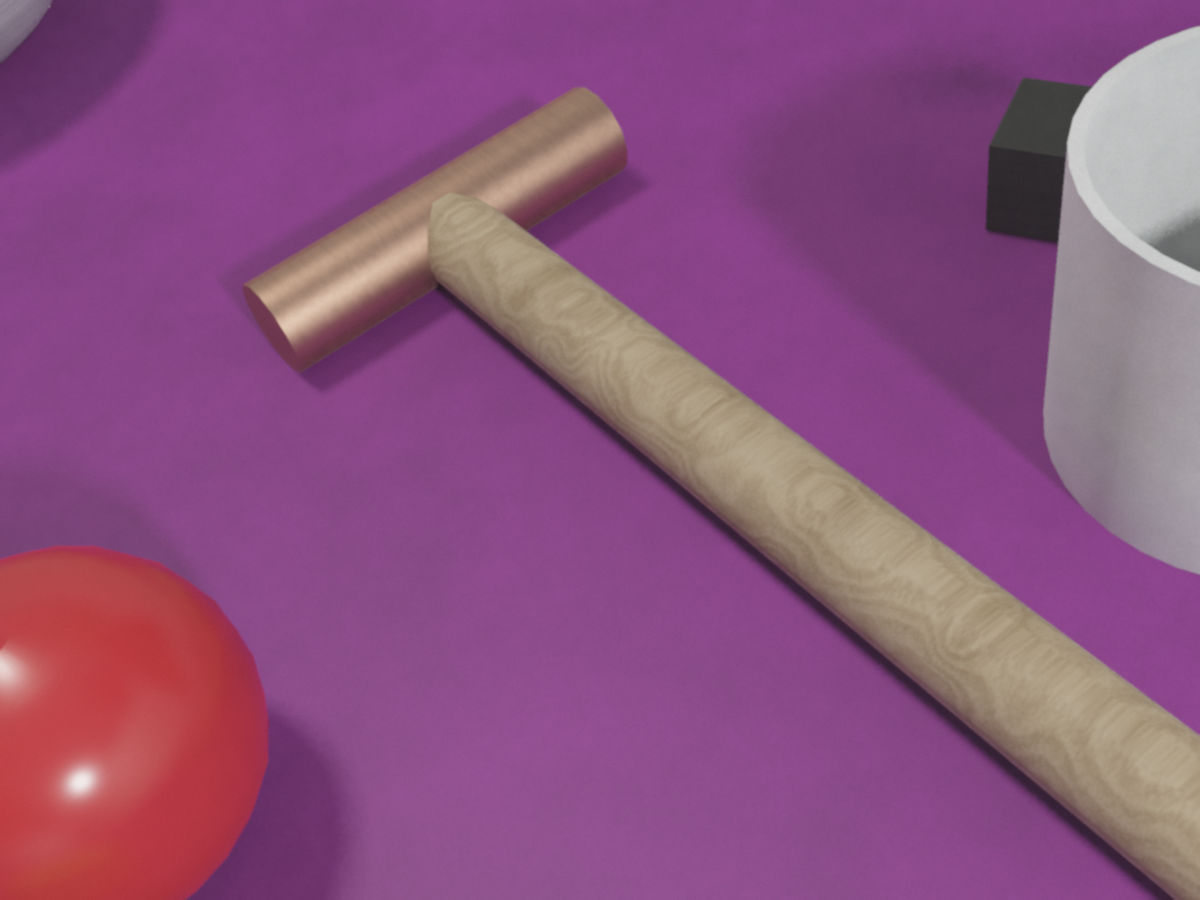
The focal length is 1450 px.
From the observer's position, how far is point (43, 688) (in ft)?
0.80

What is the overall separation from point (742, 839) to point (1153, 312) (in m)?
0.12

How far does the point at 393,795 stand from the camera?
0.30 metres

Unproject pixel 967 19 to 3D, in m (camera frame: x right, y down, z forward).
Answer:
(0.112, -0.132, 0.442)

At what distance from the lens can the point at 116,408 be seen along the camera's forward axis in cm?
38.9

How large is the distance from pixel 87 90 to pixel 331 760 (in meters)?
0.30

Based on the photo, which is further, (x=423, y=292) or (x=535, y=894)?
(x=423, y=292)

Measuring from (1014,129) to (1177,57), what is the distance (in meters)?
0.07

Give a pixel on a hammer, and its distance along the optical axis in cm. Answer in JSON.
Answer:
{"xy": [748, 472], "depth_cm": 30.6}

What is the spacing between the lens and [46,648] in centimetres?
24.8

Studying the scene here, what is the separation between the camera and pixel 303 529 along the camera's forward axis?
34.9 centimetres

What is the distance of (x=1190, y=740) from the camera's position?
0.25 m

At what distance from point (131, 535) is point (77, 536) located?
15mm

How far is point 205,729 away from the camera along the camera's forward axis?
0.26 meters

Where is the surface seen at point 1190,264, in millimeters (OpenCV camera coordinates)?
(139, -44, 341)

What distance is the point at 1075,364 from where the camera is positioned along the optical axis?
0.963 ft

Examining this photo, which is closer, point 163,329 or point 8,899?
point 8,899

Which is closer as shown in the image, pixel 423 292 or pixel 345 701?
pixel 345 701
